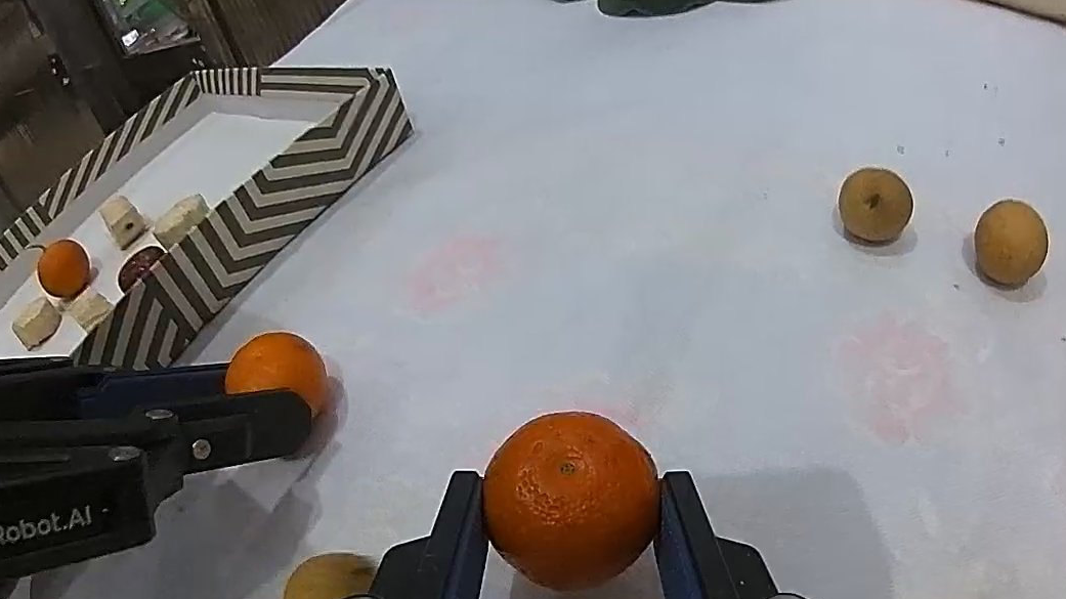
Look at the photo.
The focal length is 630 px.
Input: If the camera image is displayed rotated a half-turn, which side, right or left, would the small yellow-brown fruit at (1012, 237) be on relative to the orange at (573, 495)?
Output: left
Input: For an observer way out past the small yellow-brown fruit at (1012, 237) and the orange at (573, 495), facing the camera, which would be the background object, the small yellow-brown fruit at (1012, 237) or the orange at (573, 495)?
Output: the orange
Input: If the photo were rotated 180 degrees, would the orange at (573, 495) be to the right or left of the small yellow-brown fruit at (1012, 237)?
Output: right
